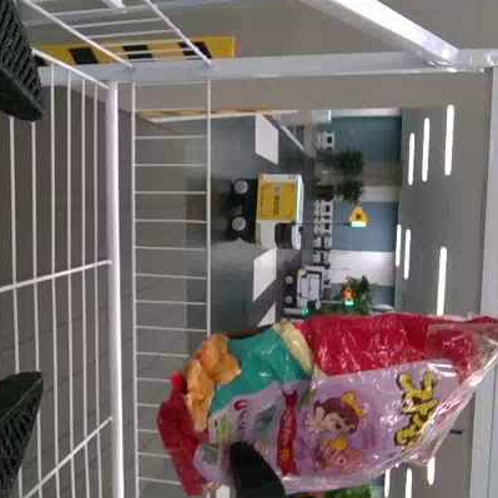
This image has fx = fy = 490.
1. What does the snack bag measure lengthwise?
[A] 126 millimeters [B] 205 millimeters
B
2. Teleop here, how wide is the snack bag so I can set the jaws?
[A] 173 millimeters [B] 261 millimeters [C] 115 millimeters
C
